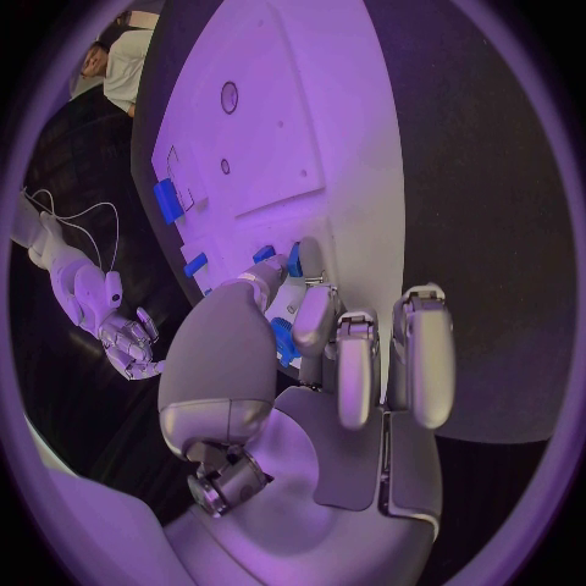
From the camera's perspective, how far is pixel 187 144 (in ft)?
0.457

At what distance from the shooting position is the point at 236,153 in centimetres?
11.5

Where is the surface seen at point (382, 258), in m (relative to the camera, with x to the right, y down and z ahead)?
(0.061, -0.020, 0.106)

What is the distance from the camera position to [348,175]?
0.090 metres

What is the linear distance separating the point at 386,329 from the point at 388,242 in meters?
0.067

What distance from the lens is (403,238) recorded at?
0.091m

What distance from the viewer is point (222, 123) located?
0.106 metres

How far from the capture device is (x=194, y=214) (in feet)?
0.704

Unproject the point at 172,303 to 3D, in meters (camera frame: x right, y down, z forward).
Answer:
(-0.814, 0.048, 0.931)

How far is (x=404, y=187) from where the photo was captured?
76mm

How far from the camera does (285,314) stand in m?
0.215

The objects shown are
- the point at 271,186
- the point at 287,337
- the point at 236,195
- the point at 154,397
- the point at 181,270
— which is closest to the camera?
the point at 271,186

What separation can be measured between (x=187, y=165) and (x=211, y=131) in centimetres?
5.8

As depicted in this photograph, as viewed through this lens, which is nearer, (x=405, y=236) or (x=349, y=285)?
(x=405, y=236)

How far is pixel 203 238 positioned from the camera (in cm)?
21.9

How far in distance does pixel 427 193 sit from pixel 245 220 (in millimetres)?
157

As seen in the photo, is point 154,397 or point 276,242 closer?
point 276,242

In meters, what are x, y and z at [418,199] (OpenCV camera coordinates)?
(0.072, -0.044, 0.075)

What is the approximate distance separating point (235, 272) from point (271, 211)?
0.114 metres

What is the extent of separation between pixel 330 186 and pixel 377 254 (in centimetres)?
5.0

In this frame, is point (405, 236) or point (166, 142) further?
point (166, 142)

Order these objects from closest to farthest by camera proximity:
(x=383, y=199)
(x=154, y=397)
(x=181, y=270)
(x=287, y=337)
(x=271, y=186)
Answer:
1. (x=383, y=199)
2. (x=271, y=186)
3. (x=287, y=337)
4. (x=181, y=270)
5. (x=154, y=397)

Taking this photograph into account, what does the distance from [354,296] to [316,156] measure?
9.2 cm
